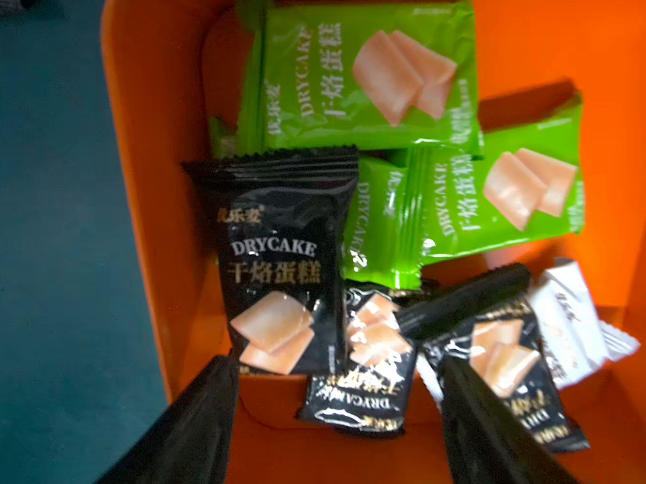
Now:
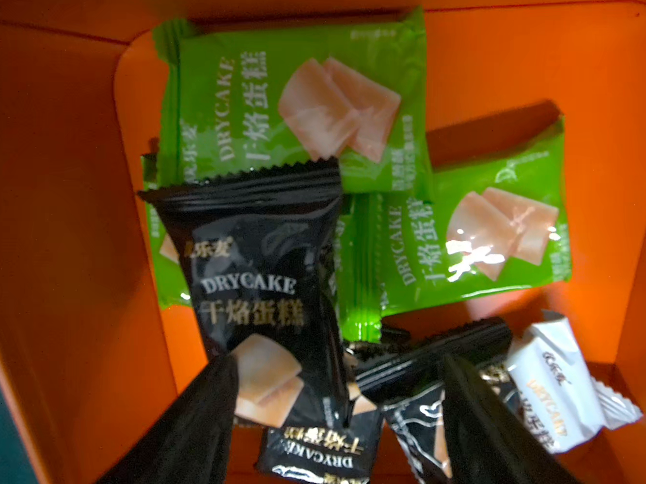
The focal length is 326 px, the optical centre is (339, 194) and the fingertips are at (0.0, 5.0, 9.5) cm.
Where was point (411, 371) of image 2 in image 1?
[443, 313]
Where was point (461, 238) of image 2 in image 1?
[495, 192]
